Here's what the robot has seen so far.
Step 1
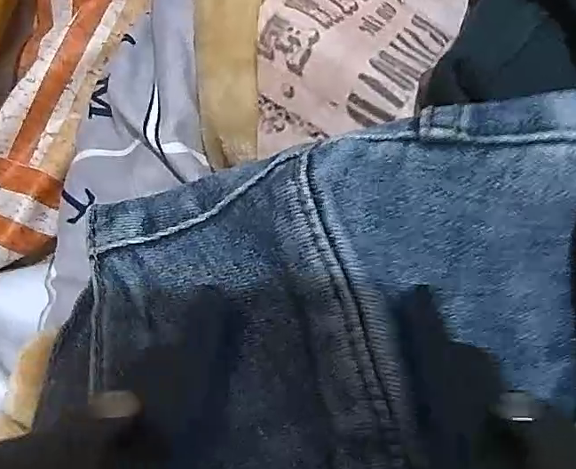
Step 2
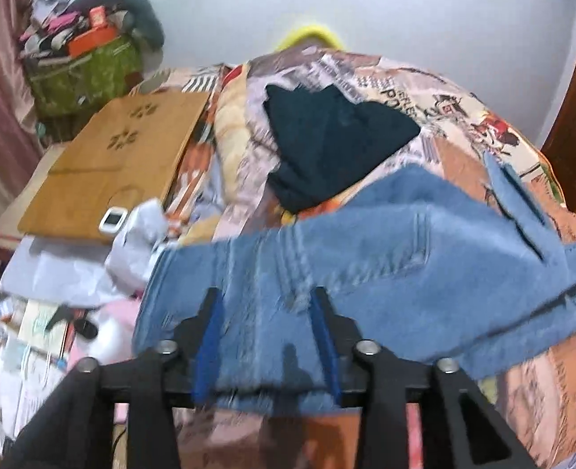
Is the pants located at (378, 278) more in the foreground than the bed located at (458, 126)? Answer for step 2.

yes

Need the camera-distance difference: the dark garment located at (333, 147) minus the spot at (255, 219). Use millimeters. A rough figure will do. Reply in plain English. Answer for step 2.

Around 77 mm deeper.

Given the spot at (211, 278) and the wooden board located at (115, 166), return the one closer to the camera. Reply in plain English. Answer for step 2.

The spot at (211, 278) is nearer the lens.

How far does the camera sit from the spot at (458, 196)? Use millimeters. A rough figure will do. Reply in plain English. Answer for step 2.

That's 301 mm.

